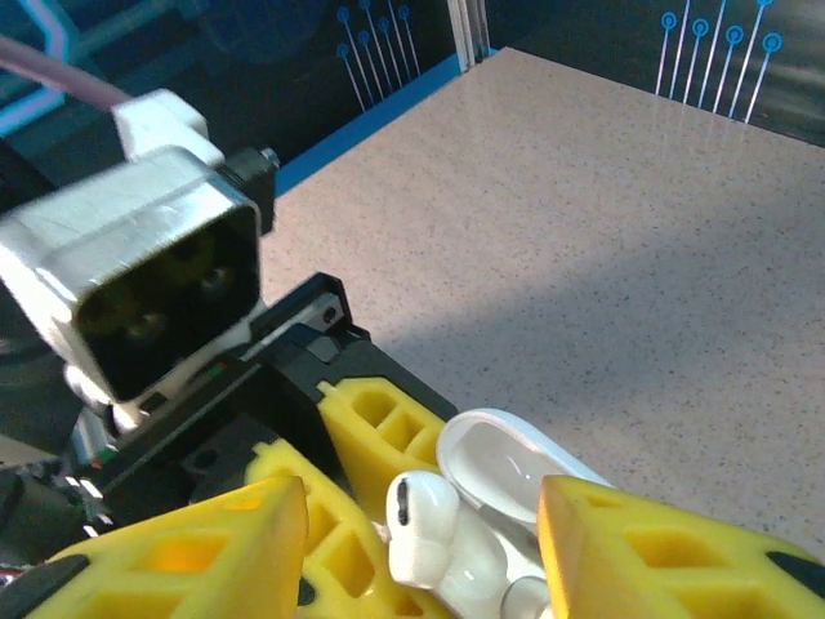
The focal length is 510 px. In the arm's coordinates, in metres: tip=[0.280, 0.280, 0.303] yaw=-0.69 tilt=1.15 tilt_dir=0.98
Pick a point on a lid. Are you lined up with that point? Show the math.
Lid: at (496, 458)
Spot straight below the gripper: (433, 519)
Offset right in the image ≈ 0.013 m
Offset up in the image ≈ 0.014 m
Image right, in the arm's axes = (cos(yaw), sin(yaw)) = (cos(-0.69), sin(-0.69)) = (0.771, -0.637)
Image up, in the arm's axes = (-sin(yaw), cos(yaw)) = (0.637, 0.771)
Move = offset right × image right + offset up × image up = 0.013 × (0.771, -0.637) + 0.014 × (0.637, 0.771) = (0.019, 0.003) m
Target = tip + move = (0.280, 0.280) + (0.019, 0.003) = (0.299, 0.283) m
Length of the move = √(0.019² + 0.003²) = 0.019 m
Lined up (within 0.02 m)? 0.019 < 0.02, so yes
